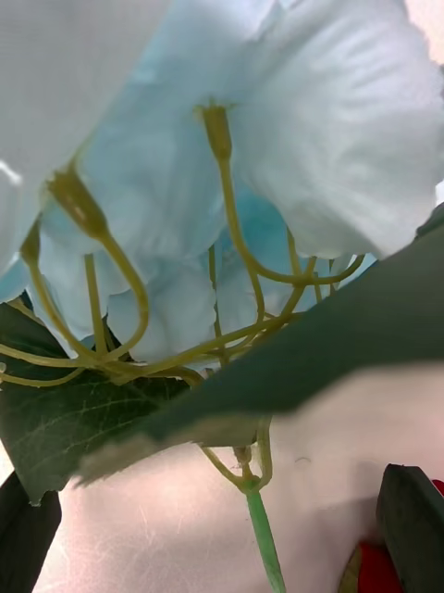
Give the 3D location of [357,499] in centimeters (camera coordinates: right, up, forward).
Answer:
(5.2, -7.7, 13.7)

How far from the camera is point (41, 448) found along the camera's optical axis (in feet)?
0.288

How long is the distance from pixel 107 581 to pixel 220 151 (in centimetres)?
14.7

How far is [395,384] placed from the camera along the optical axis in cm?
13.8

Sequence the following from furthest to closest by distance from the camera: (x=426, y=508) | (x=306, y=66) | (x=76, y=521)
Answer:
1. (x=76, y=521)
2. (x=426, y=508)
3. (x=306, y=66)

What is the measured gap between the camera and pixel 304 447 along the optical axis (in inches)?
5.30

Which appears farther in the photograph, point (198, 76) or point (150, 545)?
point (150, 545)

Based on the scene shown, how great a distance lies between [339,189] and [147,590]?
0.149 m

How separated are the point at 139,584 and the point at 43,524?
62mm

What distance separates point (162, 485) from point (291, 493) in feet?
0.157

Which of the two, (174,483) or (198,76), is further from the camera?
(174,483)

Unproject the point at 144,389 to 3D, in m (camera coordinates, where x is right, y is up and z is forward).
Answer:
(-0.019, -0.024, 0.094)

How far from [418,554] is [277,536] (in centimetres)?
6.5

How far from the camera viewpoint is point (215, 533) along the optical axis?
131 millimetres

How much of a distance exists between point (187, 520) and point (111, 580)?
34 mm

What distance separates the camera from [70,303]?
0.250 feet

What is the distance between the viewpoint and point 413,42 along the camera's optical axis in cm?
5.1

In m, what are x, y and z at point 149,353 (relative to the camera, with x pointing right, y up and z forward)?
(-0.017, -0.013, 0.086)

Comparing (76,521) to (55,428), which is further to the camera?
(76,521)

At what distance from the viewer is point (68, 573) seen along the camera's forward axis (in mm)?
126

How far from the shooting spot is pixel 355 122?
53mm

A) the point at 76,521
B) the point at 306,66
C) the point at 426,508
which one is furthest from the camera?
the point at 76,521

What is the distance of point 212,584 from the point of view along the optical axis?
0.131 metres
